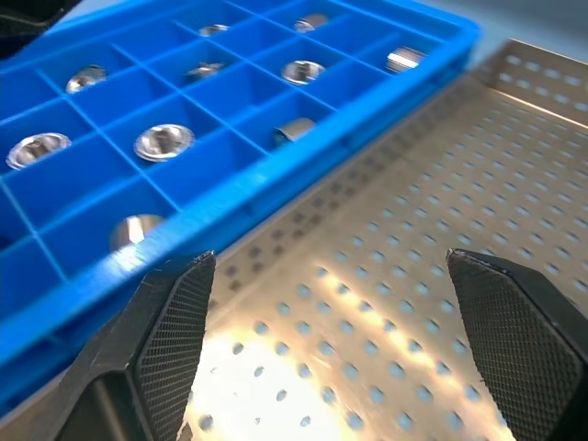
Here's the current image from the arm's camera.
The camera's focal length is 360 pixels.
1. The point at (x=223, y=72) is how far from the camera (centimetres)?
27.8 centimetres
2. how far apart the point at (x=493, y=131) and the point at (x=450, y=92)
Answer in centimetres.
4.8 centimetres
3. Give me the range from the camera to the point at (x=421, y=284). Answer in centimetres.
20.6 centimetres
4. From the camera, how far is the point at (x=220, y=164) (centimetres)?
24.2 centimetres
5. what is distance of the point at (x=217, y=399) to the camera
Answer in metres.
0.171 metres
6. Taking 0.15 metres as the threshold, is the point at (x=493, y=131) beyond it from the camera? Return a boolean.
true
